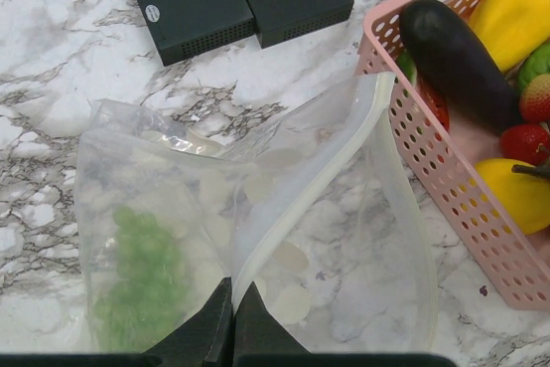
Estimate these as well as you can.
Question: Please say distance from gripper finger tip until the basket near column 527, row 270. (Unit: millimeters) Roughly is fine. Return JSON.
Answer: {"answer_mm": 255}

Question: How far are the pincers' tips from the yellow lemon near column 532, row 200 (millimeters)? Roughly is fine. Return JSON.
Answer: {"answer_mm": 284}

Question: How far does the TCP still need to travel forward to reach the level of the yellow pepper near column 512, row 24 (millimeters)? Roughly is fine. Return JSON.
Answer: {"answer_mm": 286}

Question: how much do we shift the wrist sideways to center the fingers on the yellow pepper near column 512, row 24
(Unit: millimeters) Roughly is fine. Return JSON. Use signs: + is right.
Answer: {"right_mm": 237}

